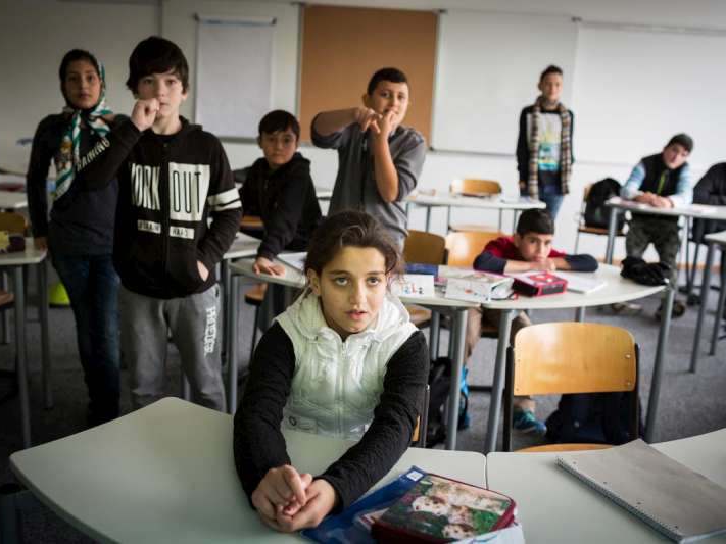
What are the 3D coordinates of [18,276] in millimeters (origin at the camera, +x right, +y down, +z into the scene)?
(-1253, 15, 2491)

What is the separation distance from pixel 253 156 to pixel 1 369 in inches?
143

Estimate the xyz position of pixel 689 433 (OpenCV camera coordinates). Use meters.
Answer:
(1.42, 0.70, 3.02)

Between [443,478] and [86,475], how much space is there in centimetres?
59

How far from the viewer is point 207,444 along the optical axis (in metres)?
1.25

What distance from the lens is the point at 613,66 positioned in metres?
6.24

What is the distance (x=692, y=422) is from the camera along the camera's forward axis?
3167 mm

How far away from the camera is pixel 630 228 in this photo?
16.5 ft

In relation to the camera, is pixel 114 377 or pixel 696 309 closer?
pixel 114 377

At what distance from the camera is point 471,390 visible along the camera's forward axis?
3.39 meters

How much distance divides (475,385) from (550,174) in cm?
227

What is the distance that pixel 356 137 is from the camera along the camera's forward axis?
2543mm

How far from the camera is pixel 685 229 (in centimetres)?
644

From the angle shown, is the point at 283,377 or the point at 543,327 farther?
the point at 543,327

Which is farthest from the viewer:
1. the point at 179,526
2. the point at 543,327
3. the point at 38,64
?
the point at 38,64

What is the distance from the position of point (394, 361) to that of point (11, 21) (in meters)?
6.11

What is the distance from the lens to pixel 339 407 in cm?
146

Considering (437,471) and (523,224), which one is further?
(523,224)

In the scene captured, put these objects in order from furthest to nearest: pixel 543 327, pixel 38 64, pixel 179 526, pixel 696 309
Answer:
pixel 38 64
pixel 696 309
pixel 543 327
pixel 179 526

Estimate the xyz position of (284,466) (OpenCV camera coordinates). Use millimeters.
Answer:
(-121, 301, 1063)

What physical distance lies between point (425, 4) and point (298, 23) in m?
1.12

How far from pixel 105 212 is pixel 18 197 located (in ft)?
6.32

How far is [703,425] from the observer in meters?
3.15
